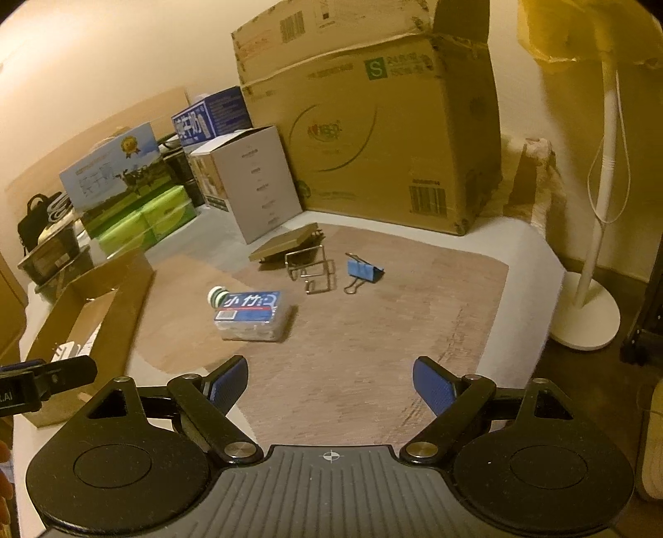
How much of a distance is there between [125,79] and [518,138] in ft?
6.83

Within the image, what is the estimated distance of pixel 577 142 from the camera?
0.60 m

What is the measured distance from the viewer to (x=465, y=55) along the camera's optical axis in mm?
307

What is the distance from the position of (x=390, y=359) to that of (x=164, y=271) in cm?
48.1

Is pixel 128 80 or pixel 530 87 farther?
pixel 128 80

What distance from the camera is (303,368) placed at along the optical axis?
30.2 centimetres

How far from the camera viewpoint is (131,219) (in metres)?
0.63

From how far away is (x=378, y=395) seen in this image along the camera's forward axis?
25.7 centimetres

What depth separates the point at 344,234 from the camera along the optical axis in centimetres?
48.7

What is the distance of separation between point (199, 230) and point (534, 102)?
3.206ft

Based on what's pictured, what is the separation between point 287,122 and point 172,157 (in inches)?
17.64

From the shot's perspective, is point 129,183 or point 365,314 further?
point 129,183

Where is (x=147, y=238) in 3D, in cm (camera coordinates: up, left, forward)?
(11.9, 45.6, 67.1)

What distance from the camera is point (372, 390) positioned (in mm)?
262

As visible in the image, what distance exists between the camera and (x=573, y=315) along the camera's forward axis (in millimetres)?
715

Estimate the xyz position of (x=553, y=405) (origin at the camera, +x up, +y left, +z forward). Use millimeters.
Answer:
(-35, -65, 68)

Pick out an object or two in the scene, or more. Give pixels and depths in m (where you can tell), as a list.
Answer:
- labelled box (253, 317): 0.333 m
- brown mat (352, 331): 0.324 m
- white fan stand (589, 290)

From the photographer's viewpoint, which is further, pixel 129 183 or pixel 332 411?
pixel 129 183
